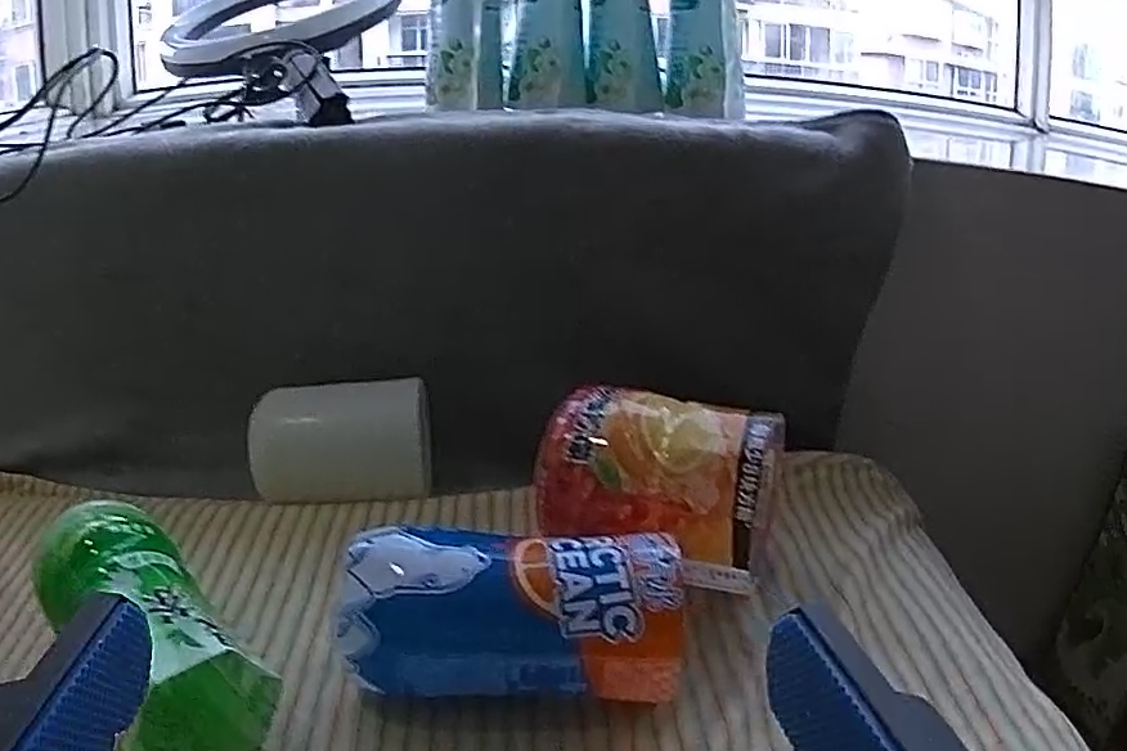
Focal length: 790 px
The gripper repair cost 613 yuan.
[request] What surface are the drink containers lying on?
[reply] They are lying on a striped, cream-coloured fabric surface.
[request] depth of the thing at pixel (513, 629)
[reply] approximately 26 cm
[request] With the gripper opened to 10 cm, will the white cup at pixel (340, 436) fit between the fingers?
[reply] yes
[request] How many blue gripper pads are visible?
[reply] Two
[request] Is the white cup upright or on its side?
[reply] On its side
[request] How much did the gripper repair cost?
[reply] The gripper repair cost 613 yuan.
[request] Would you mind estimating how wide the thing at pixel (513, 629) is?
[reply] approximately 6 cm
